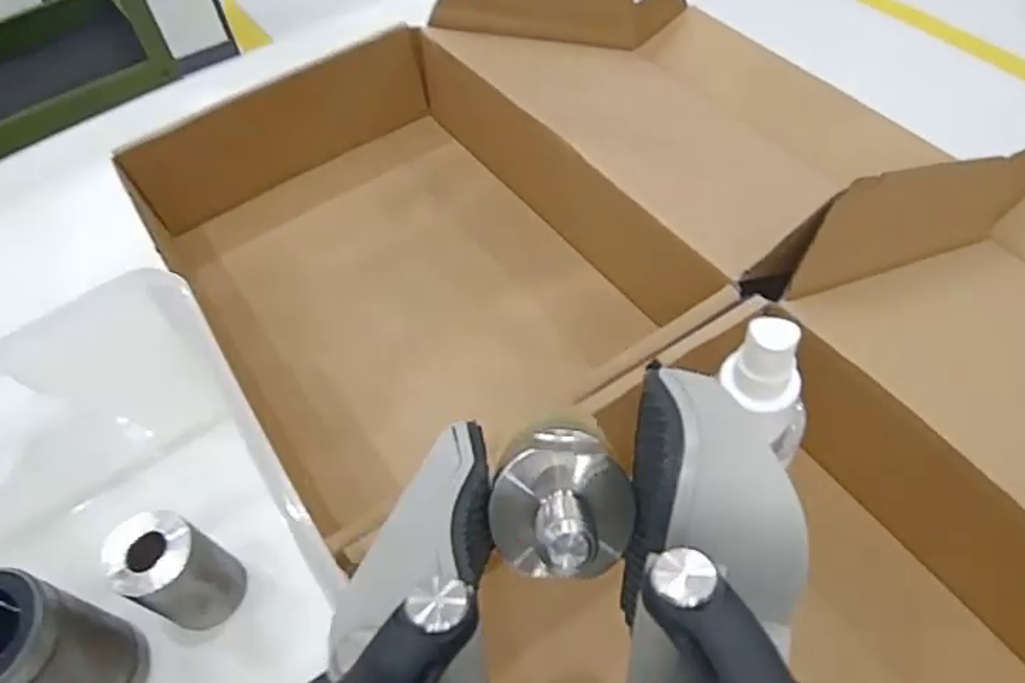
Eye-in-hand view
[request] Is the dark cylinder at (27, 651) lost if only the left half of the frame is kept?
[reply] no
[request] Spin the picture a full turn in its own plane. Which side of the white plastic bottle at (769, 381) is the grey metal cylinder at (176, 568) on then, left or right?
[reply] left
